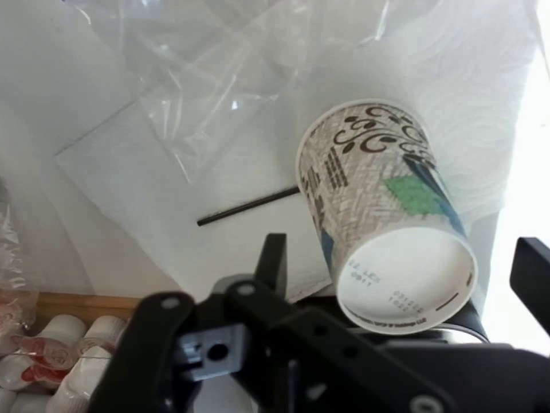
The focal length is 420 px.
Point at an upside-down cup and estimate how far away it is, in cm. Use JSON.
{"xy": [388, 213], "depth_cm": 17.8}
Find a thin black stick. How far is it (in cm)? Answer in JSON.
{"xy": [247, 205], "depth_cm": 28.8}
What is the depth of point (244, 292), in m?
0.114
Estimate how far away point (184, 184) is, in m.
0.279
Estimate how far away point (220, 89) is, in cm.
24.0
